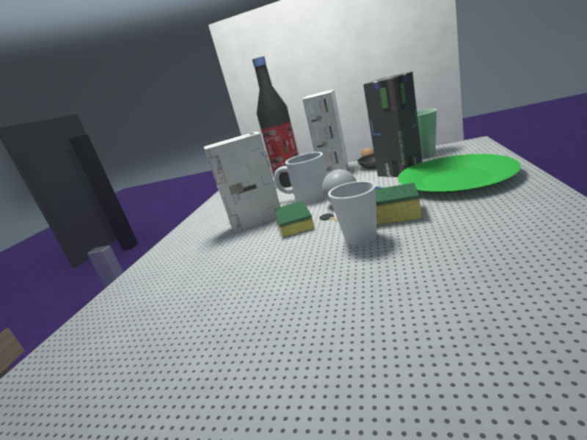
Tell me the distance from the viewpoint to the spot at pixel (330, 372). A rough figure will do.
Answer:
About 11 inches.
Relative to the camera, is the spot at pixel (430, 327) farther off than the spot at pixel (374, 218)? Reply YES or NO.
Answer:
NO.
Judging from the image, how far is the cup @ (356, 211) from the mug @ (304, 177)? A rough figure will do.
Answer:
About 9 inches.
